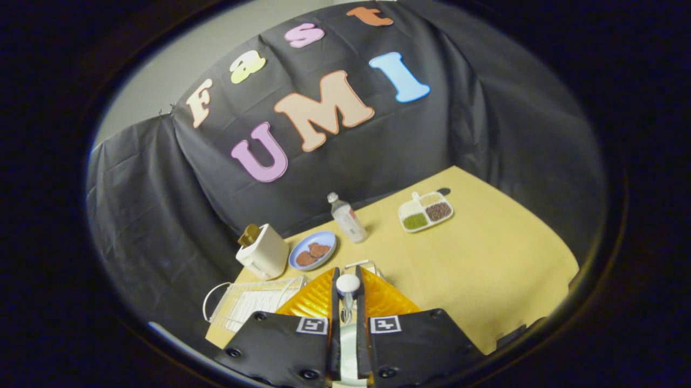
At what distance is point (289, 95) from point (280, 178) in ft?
1.591

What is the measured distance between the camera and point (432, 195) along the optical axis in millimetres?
559

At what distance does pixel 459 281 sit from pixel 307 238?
58.4 cm

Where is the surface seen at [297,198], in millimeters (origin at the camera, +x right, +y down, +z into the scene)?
(-278, -19, 910)

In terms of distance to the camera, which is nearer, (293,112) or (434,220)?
(434,220)

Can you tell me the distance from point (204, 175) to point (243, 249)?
757mm

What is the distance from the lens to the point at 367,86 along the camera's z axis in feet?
1.980

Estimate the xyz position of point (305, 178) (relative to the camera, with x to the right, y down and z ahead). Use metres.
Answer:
(-0.219, -0.128, 0.851)

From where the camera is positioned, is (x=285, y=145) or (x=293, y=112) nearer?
(x=293, y=112)

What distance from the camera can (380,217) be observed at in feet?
2.081

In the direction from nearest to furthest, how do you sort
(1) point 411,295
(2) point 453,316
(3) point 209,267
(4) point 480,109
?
(2) point 453,316
(1) point 411,295
(4) point 480,109
(3) point 209,267

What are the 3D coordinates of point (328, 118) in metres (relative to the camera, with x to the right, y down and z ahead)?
(-0.092, -0.415, 0.695)

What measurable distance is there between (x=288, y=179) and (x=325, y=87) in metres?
0.546

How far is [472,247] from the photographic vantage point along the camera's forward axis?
32.0cm

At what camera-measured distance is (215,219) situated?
99.6 cm

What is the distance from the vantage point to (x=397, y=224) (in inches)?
21.80

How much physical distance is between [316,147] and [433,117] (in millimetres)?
552

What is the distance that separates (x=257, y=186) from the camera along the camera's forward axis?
89.2cm

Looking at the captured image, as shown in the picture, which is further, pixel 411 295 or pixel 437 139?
pixel 437 139

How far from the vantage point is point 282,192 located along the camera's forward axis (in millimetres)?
901

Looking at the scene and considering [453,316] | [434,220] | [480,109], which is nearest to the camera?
[453,316]

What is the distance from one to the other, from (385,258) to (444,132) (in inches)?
25.13

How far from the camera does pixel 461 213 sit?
0.434 m
